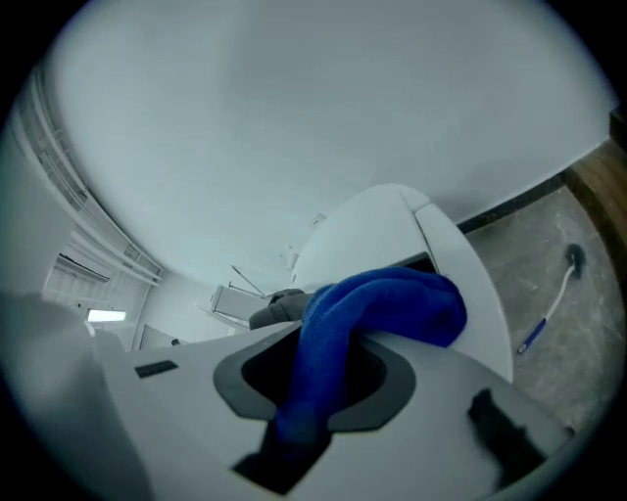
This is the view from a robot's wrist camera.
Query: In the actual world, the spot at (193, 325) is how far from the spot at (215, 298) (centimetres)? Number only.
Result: 367.6
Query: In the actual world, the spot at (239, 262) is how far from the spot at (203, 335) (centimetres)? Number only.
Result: 331.2
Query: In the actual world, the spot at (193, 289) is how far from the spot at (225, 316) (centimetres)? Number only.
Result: 362.7
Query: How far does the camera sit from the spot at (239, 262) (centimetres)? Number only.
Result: 111.8
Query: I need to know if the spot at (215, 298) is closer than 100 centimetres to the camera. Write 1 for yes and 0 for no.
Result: 1
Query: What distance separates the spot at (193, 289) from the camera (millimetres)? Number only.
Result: 2983
